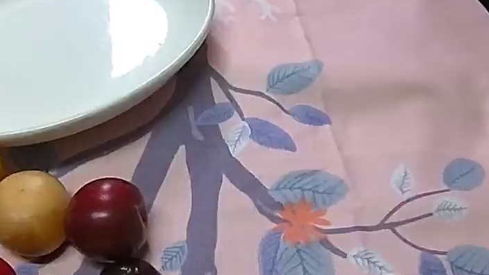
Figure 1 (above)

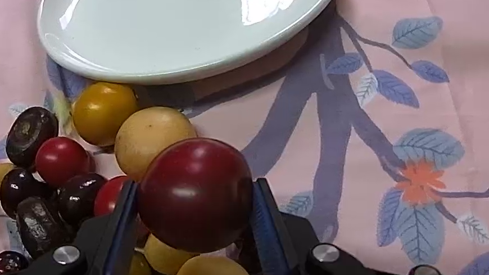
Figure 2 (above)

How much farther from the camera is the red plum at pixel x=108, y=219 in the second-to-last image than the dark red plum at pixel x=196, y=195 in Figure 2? 8.5 centimeters.
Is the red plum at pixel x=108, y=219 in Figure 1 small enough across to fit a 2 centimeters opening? No.
